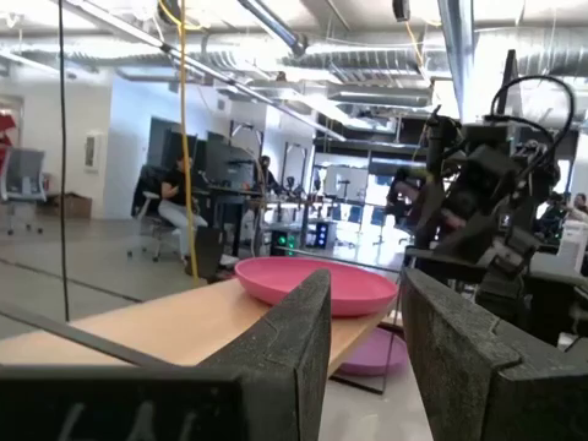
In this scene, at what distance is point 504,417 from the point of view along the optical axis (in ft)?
0.169

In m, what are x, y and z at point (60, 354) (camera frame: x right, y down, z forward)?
(-0.158, 0.091, 0.283)

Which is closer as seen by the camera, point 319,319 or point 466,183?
point 319,319

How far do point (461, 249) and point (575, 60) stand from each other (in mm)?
3773

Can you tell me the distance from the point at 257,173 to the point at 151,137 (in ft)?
7.746

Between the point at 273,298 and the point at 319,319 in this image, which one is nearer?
the point at 319,319

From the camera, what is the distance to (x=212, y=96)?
556.8cm

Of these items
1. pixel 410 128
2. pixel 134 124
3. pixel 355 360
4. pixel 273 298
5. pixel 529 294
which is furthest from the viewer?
pixel 134 124

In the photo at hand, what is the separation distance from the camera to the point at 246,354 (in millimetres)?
63

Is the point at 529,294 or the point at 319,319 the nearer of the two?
the point at 319,319

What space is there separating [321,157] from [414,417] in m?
4.732

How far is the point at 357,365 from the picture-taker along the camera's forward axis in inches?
23.18

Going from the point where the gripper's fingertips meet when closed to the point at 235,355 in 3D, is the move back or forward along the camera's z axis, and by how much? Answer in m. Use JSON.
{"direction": "back", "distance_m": 0.045}

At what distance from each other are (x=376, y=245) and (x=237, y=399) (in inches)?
200.01

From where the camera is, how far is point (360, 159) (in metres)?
5.007

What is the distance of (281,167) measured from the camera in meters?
5.278

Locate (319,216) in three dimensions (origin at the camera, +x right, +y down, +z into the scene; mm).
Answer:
(336, -56, 5134)

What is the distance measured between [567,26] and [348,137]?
260.4 centimetres

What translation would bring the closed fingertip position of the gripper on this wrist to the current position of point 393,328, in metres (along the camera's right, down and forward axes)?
(0.185, 0.203, 0.690)

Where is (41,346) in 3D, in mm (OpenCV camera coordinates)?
(-175, 87, 290)

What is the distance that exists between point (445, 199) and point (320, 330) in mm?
416

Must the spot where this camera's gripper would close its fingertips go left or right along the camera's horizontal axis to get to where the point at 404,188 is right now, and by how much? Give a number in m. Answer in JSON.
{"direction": "right", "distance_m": 0.124}

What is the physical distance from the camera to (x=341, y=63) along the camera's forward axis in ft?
13.829

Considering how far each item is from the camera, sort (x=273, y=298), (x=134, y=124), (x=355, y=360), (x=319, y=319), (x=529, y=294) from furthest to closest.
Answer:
(x=134, y=124) > (x=529, y=294) > (x=355, y=360) > (x=273, y=298) > (x=319, y=319)

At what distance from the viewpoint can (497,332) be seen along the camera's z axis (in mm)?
65

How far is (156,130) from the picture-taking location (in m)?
5.928

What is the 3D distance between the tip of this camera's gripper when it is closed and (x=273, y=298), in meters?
0.311
